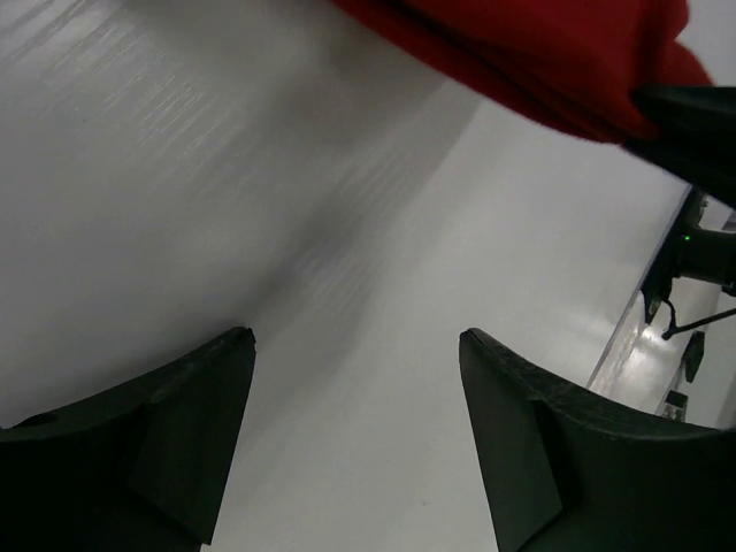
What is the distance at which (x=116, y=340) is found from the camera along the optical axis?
120 mm

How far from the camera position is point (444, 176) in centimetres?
20.3

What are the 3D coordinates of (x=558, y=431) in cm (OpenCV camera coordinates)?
(3.0, 2.4, 7.2)

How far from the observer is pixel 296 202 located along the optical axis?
0.492 ft

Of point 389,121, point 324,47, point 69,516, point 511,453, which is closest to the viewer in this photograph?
point 69,516

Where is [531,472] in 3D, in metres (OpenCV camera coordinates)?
(0.030, 0.036, 0.085)

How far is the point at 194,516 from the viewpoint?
0.344 feet

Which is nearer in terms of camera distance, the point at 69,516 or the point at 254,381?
the point at 69,516

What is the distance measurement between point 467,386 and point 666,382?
90.4 centimetres

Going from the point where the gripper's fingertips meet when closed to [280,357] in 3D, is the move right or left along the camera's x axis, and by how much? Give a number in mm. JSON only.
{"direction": "left", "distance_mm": 27}

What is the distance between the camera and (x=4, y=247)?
98mm

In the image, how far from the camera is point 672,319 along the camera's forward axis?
0.654m

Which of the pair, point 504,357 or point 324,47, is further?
point 324,47

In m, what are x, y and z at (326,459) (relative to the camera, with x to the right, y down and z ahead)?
(-0.020, 0.077, 0.196)

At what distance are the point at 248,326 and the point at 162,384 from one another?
56mm

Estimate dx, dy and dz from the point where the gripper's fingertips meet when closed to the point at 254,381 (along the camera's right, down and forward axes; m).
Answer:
(-0.035, 0.018, 0.007)

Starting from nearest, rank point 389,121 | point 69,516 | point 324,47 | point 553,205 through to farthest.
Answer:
point 69,516 → point 324,47 → point 389,121 → point 553,205

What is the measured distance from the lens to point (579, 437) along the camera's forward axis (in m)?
0.065

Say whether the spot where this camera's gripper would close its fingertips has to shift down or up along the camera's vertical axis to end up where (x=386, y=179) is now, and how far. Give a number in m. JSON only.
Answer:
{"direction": "up", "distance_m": 0.057}

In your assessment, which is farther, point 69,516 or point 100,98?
point 100,98

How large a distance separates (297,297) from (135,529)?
0.092 metres

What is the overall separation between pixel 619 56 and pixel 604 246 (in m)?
0.313

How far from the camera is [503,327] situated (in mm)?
288

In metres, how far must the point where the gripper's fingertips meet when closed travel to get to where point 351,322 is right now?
0.036

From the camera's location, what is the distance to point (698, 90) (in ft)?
0.376

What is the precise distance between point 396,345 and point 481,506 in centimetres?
20.7

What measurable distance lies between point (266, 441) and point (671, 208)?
555 millimetres
